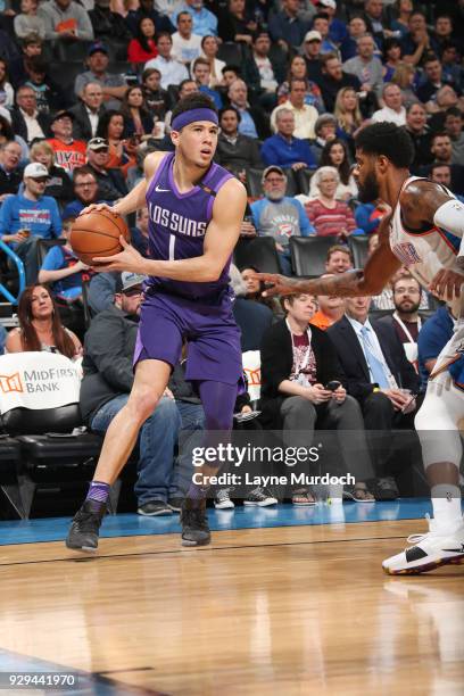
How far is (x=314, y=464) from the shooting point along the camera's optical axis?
27.1 ft

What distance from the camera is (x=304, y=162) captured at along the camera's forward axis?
1302 cm

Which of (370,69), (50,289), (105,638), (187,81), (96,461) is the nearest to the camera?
(105,638)

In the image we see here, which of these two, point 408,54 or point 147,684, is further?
point 408,54

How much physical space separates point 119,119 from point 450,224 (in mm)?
7493

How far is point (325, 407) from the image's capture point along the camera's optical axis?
27.1ft

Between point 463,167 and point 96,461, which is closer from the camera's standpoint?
point 96,461

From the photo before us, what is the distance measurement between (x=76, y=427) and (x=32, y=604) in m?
3.59

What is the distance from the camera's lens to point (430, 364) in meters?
8.17

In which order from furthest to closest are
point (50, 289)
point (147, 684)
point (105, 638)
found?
1. point (50, 289)
2. point (105, 638)
3. point (147, 684)

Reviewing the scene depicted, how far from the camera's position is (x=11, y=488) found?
7547 mm

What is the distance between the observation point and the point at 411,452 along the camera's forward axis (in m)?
8.55

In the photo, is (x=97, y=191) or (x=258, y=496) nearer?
(x=258, y=496)

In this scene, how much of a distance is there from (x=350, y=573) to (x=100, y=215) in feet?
6.56

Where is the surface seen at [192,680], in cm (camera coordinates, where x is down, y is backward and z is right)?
(89, -317, -10)

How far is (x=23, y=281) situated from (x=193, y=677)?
6247 millimetres

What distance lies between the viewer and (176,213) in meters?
5.75

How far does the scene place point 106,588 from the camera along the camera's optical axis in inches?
185

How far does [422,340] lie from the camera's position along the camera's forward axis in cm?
819

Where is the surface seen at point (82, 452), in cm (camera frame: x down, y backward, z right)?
(66, -755, -95)

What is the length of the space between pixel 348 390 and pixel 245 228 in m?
2.50

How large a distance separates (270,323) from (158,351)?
11.3 ft

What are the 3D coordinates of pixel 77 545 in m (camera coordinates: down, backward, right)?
(0.90, -5.45, -0.71)
